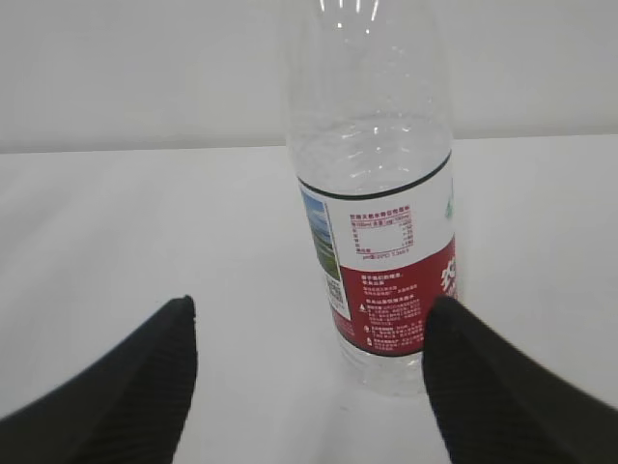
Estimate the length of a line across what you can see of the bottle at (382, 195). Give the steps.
Real size ≈ 5.8 cm
Endpoints: (304, 199), (452, 193)
Apparent size = √((452 − 304)² + (199 − 193)²) = 148 px
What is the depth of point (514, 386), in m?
0.078
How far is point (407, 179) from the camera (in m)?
0.169
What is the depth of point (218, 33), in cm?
44.0
